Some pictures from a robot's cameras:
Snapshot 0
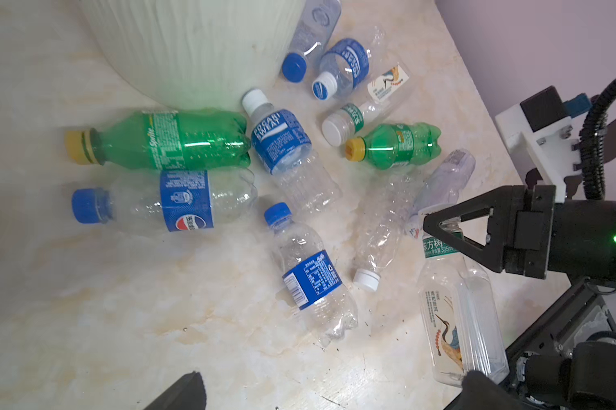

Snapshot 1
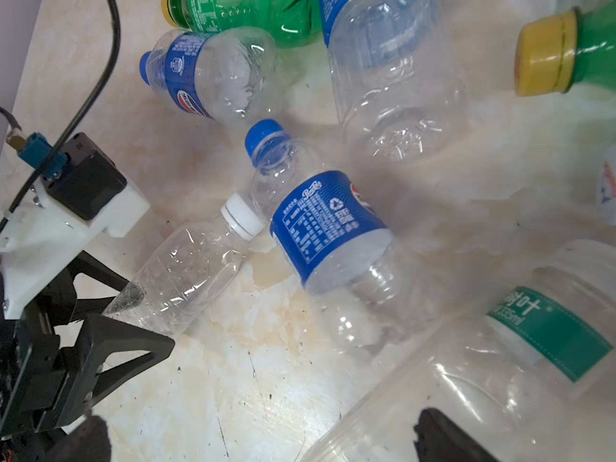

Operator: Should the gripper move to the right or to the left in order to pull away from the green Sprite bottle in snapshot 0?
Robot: right
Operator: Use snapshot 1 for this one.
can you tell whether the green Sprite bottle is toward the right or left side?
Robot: left
